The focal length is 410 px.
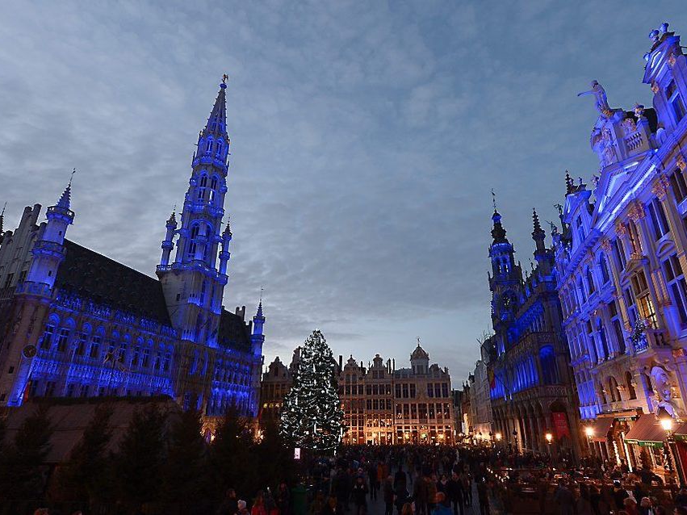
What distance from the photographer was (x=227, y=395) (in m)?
72.6

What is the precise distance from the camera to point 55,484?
17946 mm

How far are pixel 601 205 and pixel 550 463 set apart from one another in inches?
796

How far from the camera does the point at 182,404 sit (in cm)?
5992

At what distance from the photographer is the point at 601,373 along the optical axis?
30.6 m

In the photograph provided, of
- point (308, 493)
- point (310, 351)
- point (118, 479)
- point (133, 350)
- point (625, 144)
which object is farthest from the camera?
point (133, 350)

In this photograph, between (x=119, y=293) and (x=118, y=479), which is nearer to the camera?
(x=118, y=479)

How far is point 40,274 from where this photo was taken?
45.8 metres

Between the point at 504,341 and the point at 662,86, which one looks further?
the point at 504,341

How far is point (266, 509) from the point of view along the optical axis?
45.1 feet

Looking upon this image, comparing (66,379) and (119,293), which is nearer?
(66,379)

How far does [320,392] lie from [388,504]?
25425mm

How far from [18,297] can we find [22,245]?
7519 millimetres

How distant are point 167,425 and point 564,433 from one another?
32.6 m

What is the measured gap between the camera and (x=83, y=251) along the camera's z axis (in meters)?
59.7

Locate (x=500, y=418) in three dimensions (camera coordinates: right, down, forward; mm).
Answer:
(24101, 24568, 62011)

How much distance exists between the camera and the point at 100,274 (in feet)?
195

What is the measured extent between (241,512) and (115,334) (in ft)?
164

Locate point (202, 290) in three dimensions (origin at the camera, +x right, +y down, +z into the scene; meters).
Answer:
(-23.33, 5.56, 69.99)

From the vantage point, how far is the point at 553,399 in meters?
39.8

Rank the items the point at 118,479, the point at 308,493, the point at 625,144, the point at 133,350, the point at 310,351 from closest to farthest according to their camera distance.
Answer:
the point at 118,479, the point at 308,493, the point at 625,144, the point at 310,351, the point at 133,350

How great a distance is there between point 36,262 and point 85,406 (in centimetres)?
2169

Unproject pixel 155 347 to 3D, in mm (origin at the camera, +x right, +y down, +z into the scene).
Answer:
(-26323, 12654, 59564)
